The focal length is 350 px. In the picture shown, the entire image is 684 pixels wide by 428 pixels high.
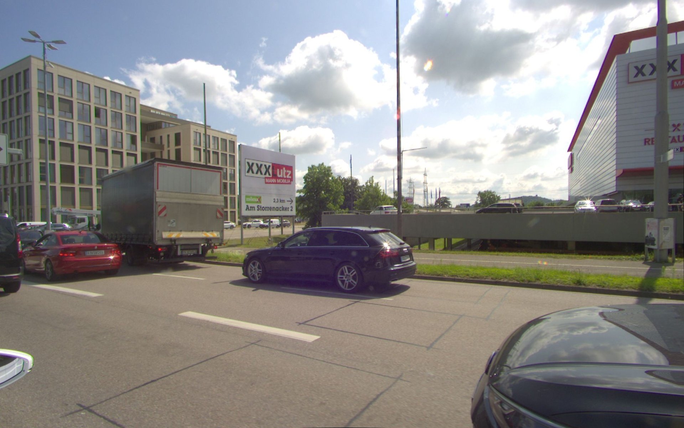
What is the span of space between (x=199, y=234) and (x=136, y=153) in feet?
221

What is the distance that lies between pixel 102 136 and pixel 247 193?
57803mm

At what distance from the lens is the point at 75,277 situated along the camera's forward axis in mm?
10707

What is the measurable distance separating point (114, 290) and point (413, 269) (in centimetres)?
717

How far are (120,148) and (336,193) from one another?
51.0 metres

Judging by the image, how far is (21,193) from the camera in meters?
57.5

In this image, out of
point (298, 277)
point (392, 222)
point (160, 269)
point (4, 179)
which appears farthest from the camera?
point (4, 179)

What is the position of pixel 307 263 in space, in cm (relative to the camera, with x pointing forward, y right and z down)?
(834, -84, 99)

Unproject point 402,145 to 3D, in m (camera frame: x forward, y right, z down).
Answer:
(15.34, 2.65, -3.15)

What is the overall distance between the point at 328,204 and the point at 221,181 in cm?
2439

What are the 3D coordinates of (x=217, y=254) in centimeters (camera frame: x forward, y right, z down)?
(1515, -542, 143)

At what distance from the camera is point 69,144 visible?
59.0 m

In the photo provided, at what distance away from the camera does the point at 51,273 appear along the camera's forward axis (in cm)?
1027

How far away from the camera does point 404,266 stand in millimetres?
7816

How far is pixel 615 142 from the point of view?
57.3 m

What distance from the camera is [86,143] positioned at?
2401 inches

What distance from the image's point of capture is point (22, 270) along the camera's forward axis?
7.99m

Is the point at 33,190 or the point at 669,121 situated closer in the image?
the point at 669,121

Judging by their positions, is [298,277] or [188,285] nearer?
[298,277]

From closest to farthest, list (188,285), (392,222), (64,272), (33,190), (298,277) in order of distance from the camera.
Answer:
1. (298,277)
2. (188,285)
3. (64,272)
4. (392,222)
5. (33,190)

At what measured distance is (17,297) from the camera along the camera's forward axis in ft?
25.1

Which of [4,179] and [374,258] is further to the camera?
[4,179]

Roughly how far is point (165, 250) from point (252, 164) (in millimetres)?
10850
